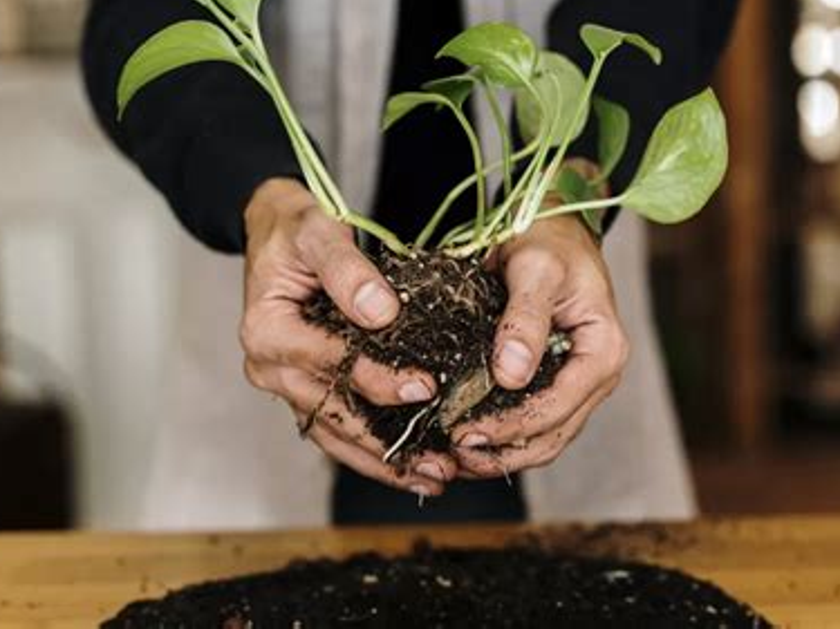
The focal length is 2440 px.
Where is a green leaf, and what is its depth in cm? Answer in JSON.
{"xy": [682, 162], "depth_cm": 102.5}
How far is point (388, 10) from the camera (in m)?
1.336
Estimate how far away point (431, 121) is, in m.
1.364
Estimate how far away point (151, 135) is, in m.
1.168
